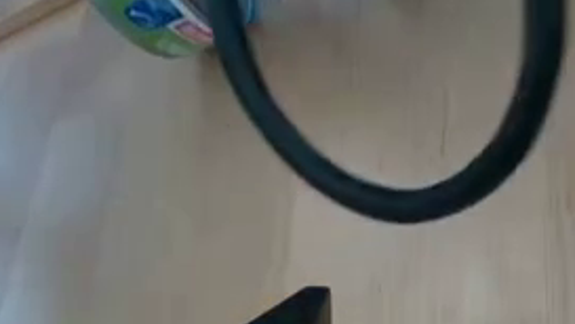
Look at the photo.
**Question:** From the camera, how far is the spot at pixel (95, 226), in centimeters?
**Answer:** 30.3cm

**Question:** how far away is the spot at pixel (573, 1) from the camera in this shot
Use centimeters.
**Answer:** 23.2cm

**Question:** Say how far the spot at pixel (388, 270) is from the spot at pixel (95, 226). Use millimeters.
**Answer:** 138mm

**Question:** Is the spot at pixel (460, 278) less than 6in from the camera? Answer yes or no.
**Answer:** No

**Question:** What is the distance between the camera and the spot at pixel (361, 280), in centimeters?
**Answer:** 22.7cm

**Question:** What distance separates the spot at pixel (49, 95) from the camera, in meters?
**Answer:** 0.360m

